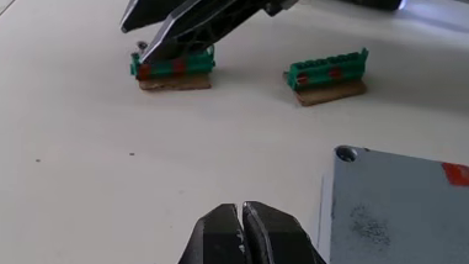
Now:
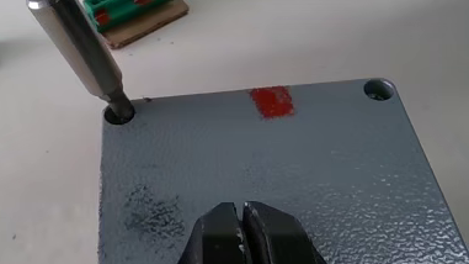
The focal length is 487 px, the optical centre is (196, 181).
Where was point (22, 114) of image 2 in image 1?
[229, 130]
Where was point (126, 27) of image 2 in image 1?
[315, 92]
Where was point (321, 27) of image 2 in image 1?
out of view
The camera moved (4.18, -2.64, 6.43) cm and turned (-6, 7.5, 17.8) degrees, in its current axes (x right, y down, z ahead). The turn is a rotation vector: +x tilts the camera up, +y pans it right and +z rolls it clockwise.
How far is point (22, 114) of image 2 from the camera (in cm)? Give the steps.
In image 1: (229, 130)
Lens distortion: small
Without the rotation = (229, 130) rotated by (6, -7.5, -17.8) degrees = (141, 80)
Parallax in x = 141 - 22 = 119 px
Pixels from centre = 141 - 196 = -55 px
Depth = (focal length * move right - pixels from centre * move ahead) / parallax = (487 * 4.18 - (-55) * 6.43) / 119 = (2035.66 - (-353.65)) / 119 = 2389.31 / 119 = 20.1 cm
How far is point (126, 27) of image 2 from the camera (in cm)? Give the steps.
In image 1: (315, 92)
Lens distortion: small
Without the rotation = (315, 92) rotated by (6, -7.5, -17.8) degrees = (212, 18)
Parallax in x = 212 - 126 = 86 px
Pixels from centre = 212 - 196 = 16 px
Depth = (focal length * move right - pixels from centre * move ahead) / parallax = (487 * 4.18 - 16 * 6.43) / 86 = (2035.66 - 102.88) / 86 = 1932.78 / 86 = 22.5 cm
